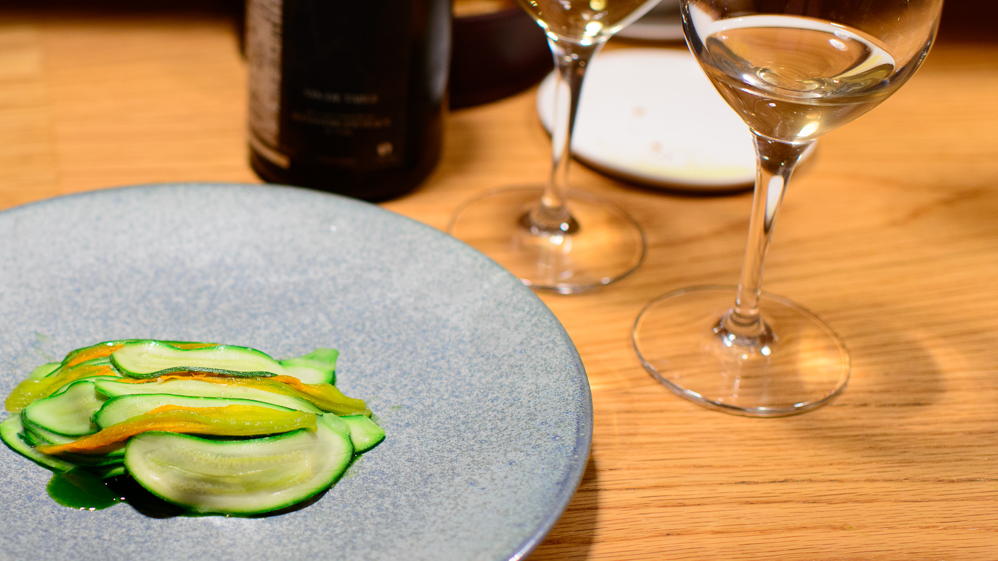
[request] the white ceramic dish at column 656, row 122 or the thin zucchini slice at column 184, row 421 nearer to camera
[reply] thin zucchini slice
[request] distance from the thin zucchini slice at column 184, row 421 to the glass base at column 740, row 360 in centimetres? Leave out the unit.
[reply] 21.8
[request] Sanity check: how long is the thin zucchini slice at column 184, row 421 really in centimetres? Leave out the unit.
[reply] 8.2
